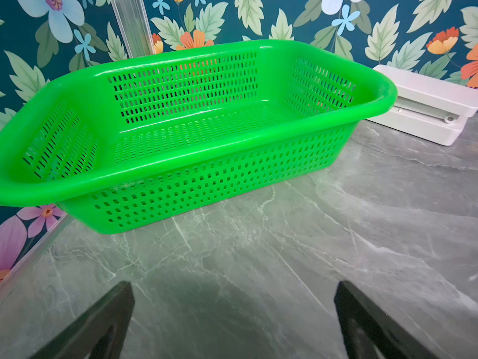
If we only count the gripper's forward direction, how far is the green basket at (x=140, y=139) from the fingertips?
Answer: 27.2cm
Figure out whether the green basket lies left or right of the hand.
Answer: left
